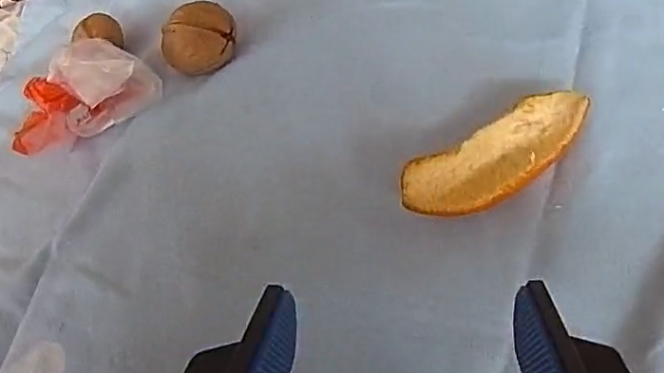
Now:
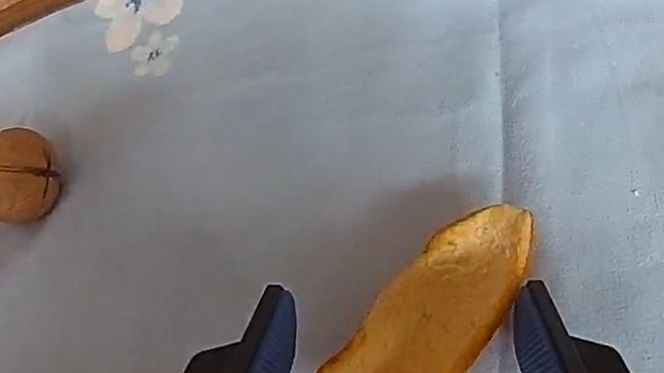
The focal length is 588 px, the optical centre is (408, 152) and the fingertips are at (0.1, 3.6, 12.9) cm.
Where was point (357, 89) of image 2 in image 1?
[477, 19]
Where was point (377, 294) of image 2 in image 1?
[474, 130]
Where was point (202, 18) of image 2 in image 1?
out of view
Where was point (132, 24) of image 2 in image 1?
out of view
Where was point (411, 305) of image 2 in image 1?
[494, 139]
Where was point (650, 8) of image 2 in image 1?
out of view
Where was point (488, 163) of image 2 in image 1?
[563, 74]
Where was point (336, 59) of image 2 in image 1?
out of view
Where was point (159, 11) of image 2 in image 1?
out of view
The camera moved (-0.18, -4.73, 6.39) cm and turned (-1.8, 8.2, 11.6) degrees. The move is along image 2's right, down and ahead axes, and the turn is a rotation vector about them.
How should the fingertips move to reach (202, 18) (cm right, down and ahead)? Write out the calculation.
Match in image 1: out of view, so can't triangulate
Estimated depth ~ 21.4 cm
Right of the camera ~ -8.0 cm
Down from the camera ~ -5.2 cm
Offset = (right, down, depth) - fingertips = (-8.0, -5.2, 21.4) - (0.1, 3.6, 12.9) = (-8.1, -8.8, 8.5) cm
Would closing now pinch that exact spot? no
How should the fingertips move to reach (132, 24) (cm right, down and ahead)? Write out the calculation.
Match in image 1: out of view, so can't triangulate
Estimated depth ~ 22.2 cm
Right of the camera ~ -11.5 cm
Down from the camera ~ -5.4 cm
Offset = (right, down, depth) - fingertips = (-11.5, -5.4, 22.2) - (0.1, 3.6, 12.9) = (-11.6, -9.0, 9.3) cm
Would closing now pinch that exact spot? no
